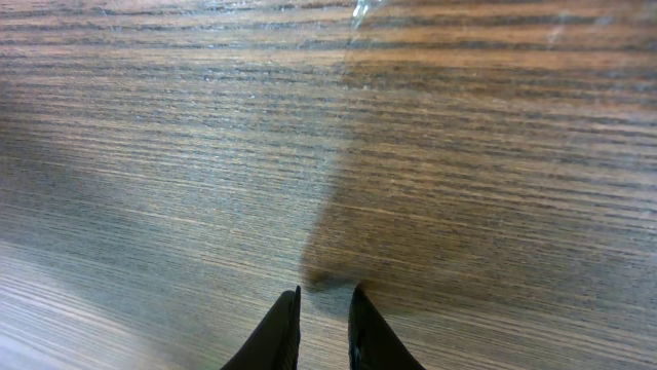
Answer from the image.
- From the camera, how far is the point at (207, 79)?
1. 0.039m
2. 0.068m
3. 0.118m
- 2.
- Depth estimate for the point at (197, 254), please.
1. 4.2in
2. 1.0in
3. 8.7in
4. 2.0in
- 1.
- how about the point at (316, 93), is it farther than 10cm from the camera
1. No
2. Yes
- 1.
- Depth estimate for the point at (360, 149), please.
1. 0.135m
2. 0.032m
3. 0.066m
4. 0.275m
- 3.
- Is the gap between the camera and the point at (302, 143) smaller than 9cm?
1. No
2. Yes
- 2.
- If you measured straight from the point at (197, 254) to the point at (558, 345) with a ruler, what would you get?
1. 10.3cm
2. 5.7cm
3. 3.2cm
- 1.
